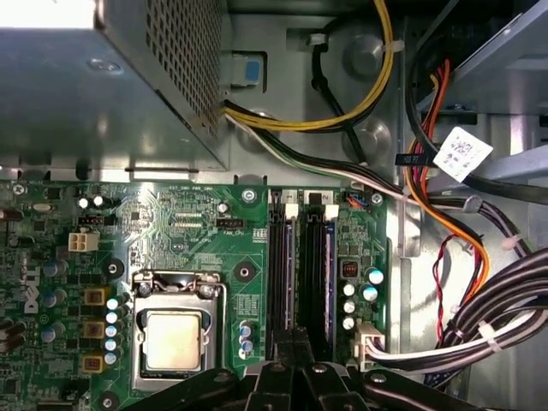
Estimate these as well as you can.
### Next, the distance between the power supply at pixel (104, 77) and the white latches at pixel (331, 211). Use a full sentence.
As the crow flies, the power supply at pixel (104, 77) to the white latches at pixel (331, 211) is 13 cm.

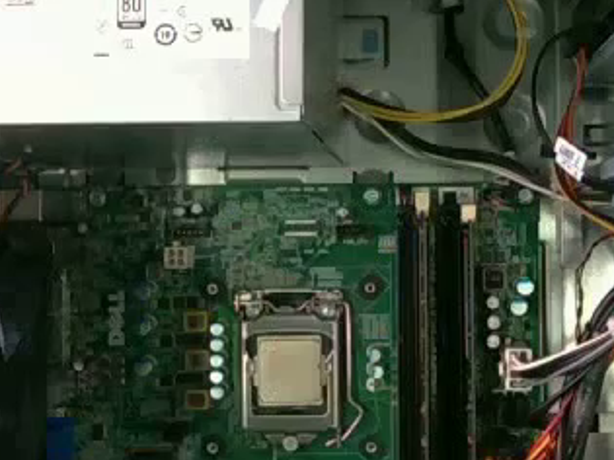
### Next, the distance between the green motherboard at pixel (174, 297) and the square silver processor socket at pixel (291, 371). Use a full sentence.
As the crow flies, the green motherboard at pixel (174, 297) to the square silver processor socket at pixel (291, 371) is 7 cm.

